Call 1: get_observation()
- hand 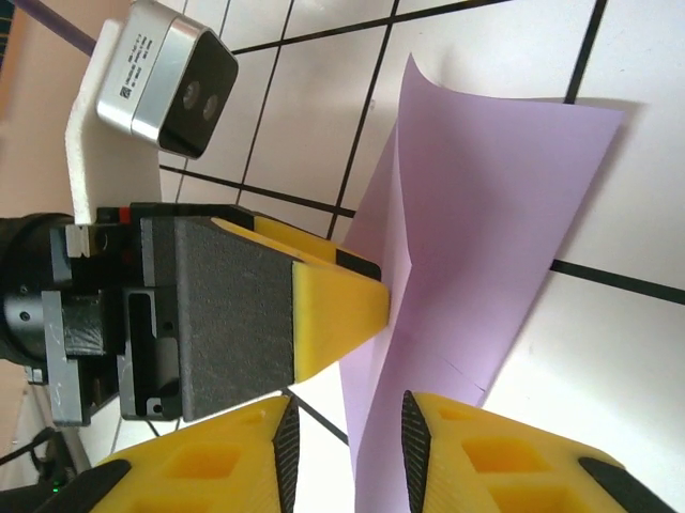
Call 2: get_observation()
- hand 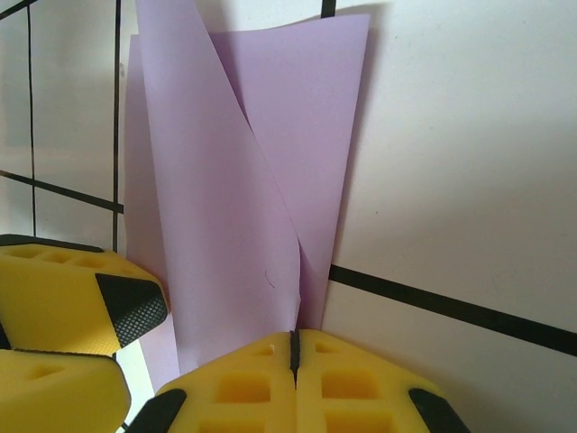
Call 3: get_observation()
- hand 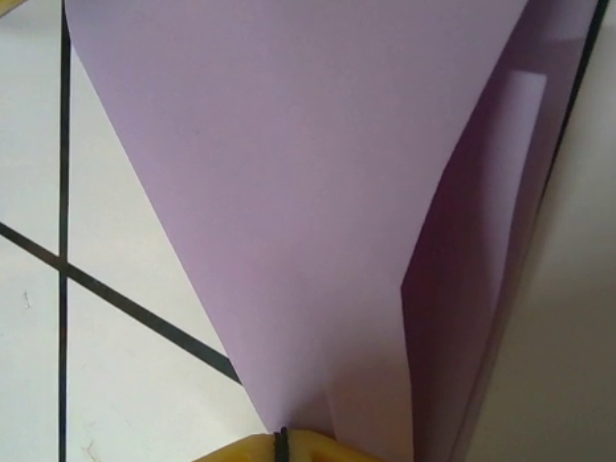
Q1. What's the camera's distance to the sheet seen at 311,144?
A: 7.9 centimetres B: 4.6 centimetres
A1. A

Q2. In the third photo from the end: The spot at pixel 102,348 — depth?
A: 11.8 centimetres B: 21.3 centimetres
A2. A

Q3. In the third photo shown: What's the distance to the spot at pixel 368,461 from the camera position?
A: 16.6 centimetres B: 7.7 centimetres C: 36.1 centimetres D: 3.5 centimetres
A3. B

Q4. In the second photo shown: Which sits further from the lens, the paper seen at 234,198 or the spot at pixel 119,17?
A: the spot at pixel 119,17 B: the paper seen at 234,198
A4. A

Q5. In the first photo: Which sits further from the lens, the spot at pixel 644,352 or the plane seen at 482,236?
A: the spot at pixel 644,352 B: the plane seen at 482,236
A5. B

